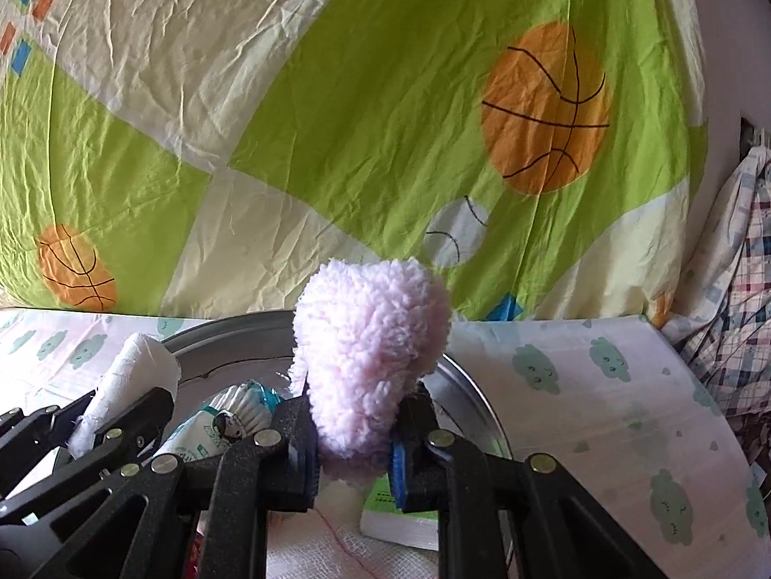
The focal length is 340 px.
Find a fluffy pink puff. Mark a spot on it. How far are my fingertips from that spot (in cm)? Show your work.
Where the fingertips would meet: at (352, 378), depth: about 12.9 cm
Fluffy pink puff: at (372, 327), depth: about 9.5 cm
Ahead = object depth - fingertip depth = 9.5 - 12.9 = -3.4 cm
Right of the fingertips: about 0.5 cm
Down from the fingertips: about -2.5 cm
Distance = sqrt(ahead^2 + right^2 + down^2) = sqrt((-3.4)^2 + 0.5^2 + (-2.5)^2) = 4.2 cm
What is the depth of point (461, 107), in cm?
24.6
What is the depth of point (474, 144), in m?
0.258
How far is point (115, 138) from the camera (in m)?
0.242
